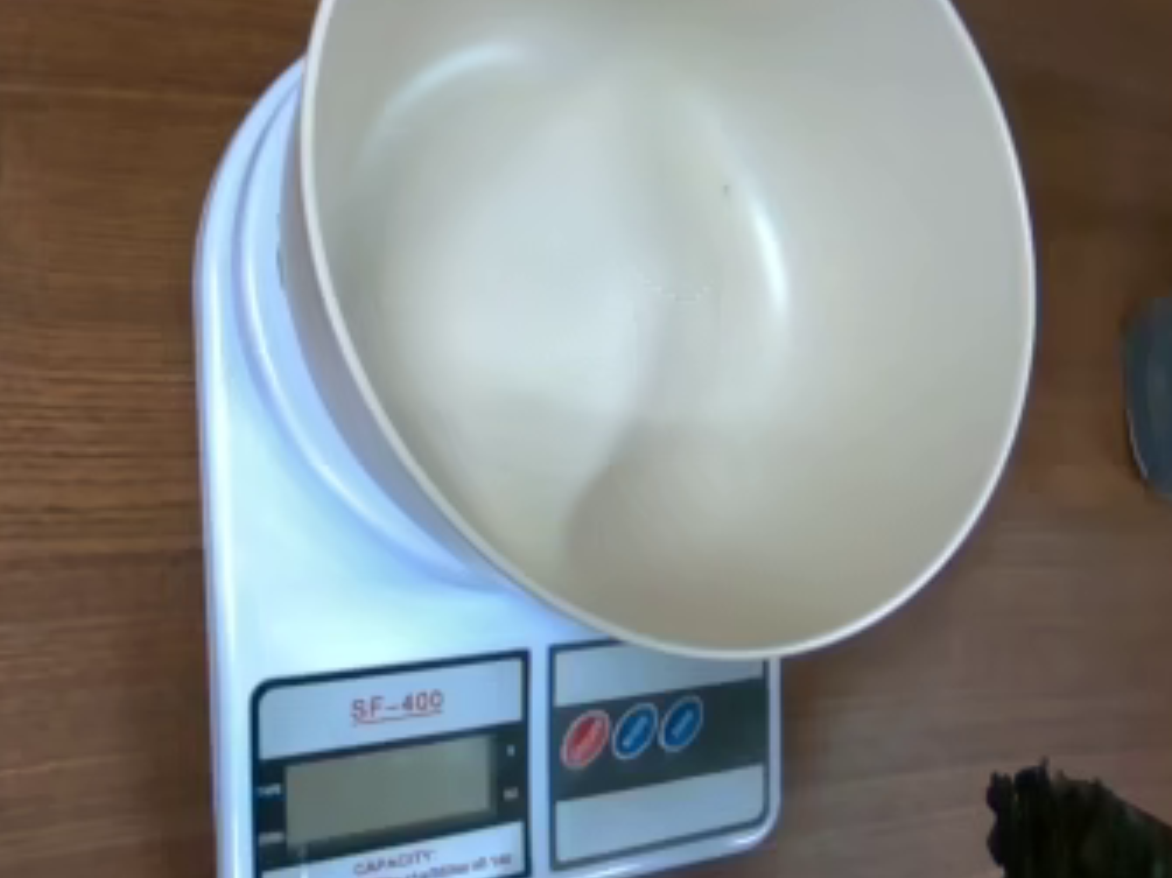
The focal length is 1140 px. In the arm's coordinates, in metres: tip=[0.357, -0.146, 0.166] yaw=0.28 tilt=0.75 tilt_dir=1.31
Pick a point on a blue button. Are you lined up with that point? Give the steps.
Blue button: pixel (631, 736)
Going straight down, the gripper lands at: (149, 691)
Offset right in the image ≈ 0.116 m
Offset up in the image ≈ -0.013 m
Image right, in the arm's axes = (cos(yaw), sin(yaw)) = (cos(0.28), sin(0.28)) = (0.961, 0.276)
Image up, in the arm's axes = (-sin(yaw), cos(yaw)) = (-0.276, 0.961)
Move = offset right · image right + offset up · image up = 0.116 · (0.961, 0.276) + (-0.013) · (-0.276, 0.961) = (0.115, 0.020) m
New position = tip + move = (0.357, -0.146) + (0.115, 0.020) = (0.472, -0.126) m
Distance to move = √(0.115² + 0.020²) = 0.117 m
Lined up (within 0.02 m)? 0.117 ≥ 0.02, so no
